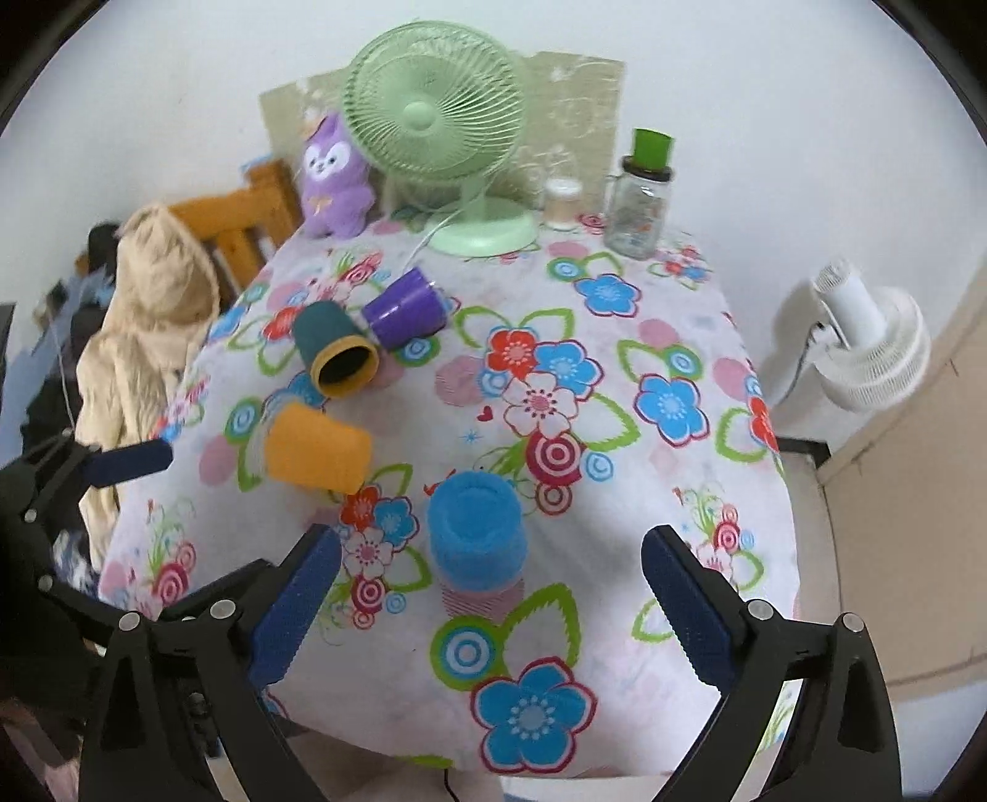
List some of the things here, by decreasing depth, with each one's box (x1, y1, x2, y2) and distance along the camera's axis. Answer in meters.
1. wooden chair: [76, 160, 302, 297], 0.569 m
2. purple plush toy: [302, 112, 375, 238], 0.485 m
3. small white jar: [543, 177, 583, 231], 0.481 m
4. glass jar: [604, 156, 674, 260], 0.425 m
5. purple cup: [362, 267, 447, 350], 0.353 m
6. orange cup: [265, 402, 373, 494], 0.261 m
7. blue cup: [427, 471, 527, 594], 0.200 m

